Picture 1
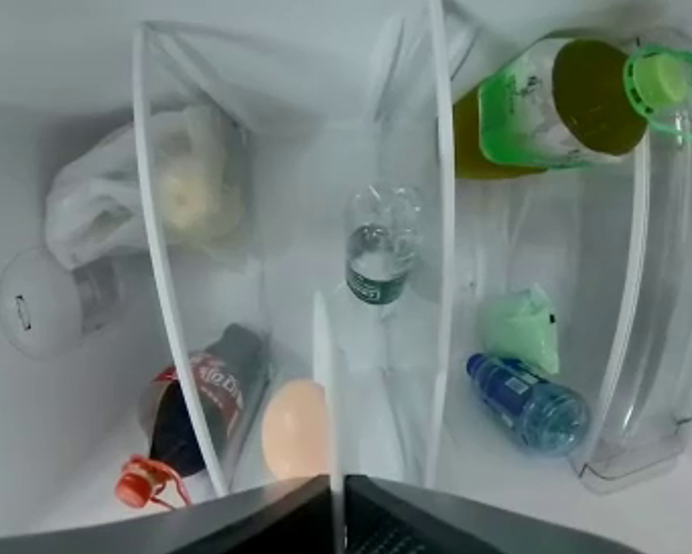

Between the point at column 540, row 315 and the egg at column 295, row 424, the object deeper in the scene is the point at column 540, row 315.
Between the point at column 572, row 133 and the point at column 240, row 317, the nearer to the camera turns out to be the point at column 572, row 133.
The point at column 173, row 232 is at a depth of 0.333 meters.
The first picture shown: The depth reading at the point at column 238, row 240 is 0.461 meters.
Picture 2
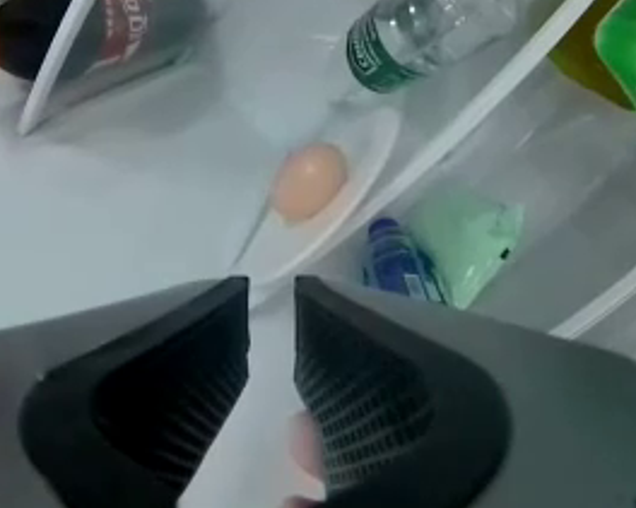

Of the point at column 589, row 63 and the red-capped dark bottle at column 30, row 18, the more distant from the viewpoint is the point at column 589, row 63.
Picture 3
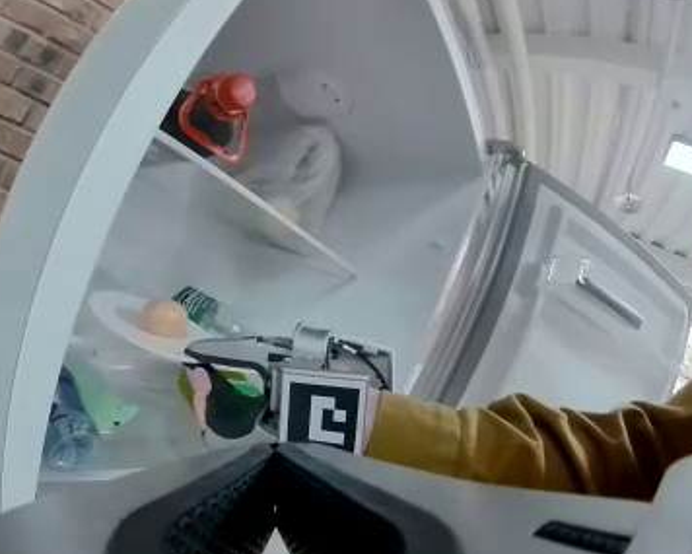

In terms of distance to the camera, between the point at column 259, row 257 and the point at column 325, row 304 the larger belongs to the point at column 259, row 257.
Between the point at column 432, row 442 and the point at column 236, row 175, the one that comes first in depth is the point at column 432, row 442.
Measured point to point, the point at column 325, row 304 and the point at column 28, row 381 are 0.467 meters apart.
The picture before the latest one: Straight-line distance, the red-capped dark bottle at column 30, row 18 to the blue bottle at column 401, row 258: 0.357 meters.
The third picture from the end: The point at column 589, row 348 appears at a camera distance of 0.423 meters.
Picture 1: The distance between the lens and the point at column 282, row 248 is 0.483 meters.
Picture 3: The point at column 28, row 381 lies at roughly 0.070 meters from the camera.
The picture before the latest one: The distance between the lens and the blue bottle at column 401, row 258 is 0.357 meters.
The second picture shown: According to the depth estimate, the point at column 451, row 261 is 0.347 meters from the camera.
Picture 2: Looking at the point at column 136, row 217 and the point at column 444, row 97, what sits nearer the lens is the point at column 136, row 217.
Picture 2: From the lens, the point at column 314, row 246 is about 0.208 meters away.
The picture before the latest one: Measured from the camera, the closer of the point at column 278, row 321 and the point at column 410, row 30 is the point at column 410, row 30.
